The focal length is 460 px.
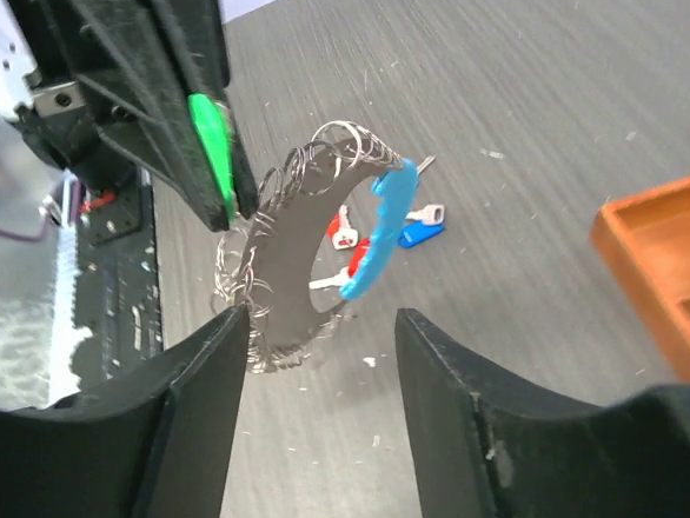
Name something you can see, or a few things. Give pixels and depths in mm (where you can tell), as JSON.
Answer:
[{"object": "blue tag", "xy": [420, 231], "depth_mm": 441}, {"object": "light-blue segment", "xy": [386, 224]}, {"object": "silvery coil", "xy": [299, 180]}]

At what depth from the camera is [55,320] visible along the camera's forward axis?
498mm

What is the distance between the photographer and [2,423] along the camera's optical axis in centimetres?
4.1

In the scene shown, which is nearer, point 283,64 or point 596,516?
point 596,516

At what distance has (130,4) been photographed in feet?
0.43

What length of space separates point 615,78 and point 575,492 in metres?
0.54

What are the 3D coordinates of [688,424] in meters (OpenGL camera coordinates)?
(0.026, -0.012, -0.035)

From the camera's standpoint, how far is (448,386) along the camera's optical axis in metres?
0.09

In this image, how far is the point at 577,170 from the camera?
0.44 m

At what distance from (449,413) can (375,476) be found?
0.30 meters

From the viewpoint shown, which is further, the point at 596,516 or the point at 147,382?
the point at 147,382

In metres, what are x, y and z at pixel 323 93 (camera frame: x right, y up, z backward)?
(-0.027, 0.205, -0.574)

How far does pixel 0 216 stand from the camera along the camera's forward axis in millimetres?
611

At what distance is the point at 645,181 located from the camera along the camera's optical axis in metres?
0.41

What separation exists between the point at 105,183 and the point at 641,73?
60.3cm

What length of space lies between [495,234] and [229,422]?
351 millimetres

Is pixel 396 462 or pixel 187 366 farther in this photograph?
pixel 396 462

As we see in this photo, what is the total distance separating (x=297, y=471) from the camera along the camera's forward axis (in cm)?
36.6
